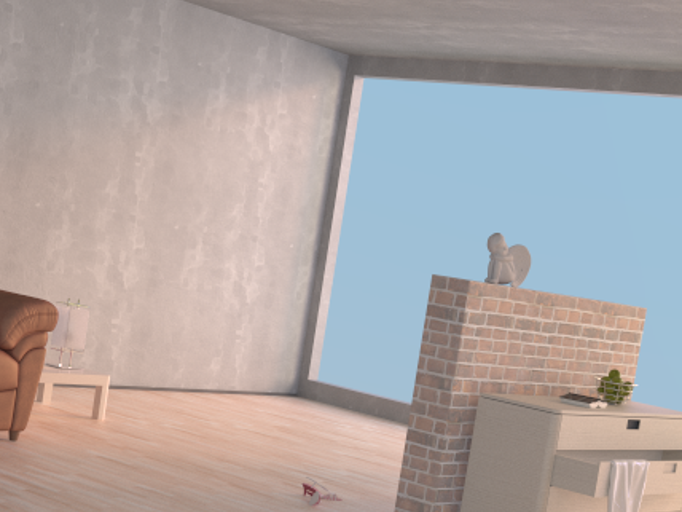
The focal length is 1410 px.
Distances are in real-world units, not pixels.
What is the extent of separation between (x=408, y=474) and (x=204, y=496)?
2.78 ft

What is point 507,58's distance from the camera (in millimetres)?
9118

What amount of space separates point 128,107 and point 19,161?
834 millimetres

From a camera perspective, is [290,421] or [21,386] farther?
[290,421]

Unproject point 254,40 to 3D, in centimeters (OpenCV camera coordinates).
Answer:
(-56, -141, 965)

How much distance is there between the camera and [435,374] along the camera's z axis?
5.77 m

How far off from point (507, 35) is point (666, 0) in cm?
181

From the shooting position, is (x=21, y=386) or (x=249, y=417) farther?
(x=249, y=417)

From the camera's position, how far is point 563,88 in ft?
29.6

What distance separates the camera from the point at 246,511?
18.6 ft

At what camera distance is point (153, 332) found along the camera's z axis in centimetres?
930

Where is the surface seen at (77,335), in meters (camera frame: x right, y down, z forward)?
(-1.39, 0.43, 7.69)

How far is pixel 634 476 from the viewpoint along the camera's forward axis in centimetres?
555

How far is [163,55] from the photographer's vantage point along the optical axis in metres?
9.12

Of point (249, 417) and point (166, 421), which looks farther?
point (249, 417)

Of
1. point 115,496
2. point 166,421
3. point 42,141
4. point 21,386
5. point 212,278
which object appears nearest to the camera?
point 115,496

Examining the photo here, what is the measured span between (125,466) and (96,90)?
3.17m

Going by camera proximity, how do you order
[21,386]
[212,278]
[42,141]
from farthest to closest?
[212,278], [42,141], [21,386]

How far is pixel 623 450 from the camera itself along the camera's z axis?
614cm

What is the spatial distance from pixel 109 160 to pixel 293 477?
300 cm

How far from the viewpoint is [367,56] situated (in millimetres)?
10184

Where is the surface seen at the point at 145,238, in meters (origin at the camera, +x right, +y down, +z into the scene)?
(-1.23, -0.10, 9.18)

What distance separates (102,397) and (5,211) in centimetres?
143
